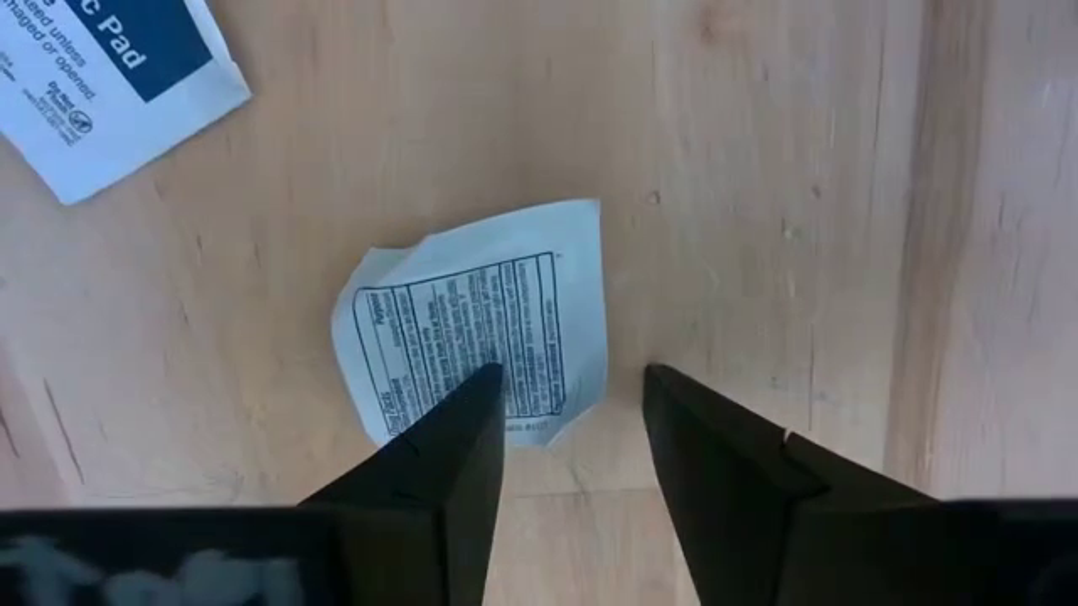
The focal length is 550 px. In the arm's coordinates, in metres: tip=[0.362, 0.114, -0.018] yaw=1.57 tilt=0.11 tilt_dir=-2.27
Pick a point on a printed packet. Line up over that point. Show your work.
Printed packet: pixel (480, 344)
Where the gripper would land: (588, 393)
Gap right in the picture ≈ -0.020 m
Gap up in the picture ≈ 0.013 m
Picture right, in the arm's axes = (cos(yaw), sin(yaw)) = (cos(1.57), sin(1.57)) = (0.001, 1.000)
Picture up, in the arm's axes = (-sin(yaw), cos(yaw)) = (-1.000, 0.001)
Move = gap right × picture right + gap up × picture up = -0.020 × (0.001, 1.000) + 0.013 × (-1.000, 0.001) = (-0.013, -0.020) m
Target = tip + move = (0.362, 0.114) + (-0.013, -0.020) = (0.349, 0.094) m
Length of the move = √((-0.013)² + (-0.020)²) = 0.024 m
Already lined up (within 0.02 m)? 0.024 ≥ 0.02, so no
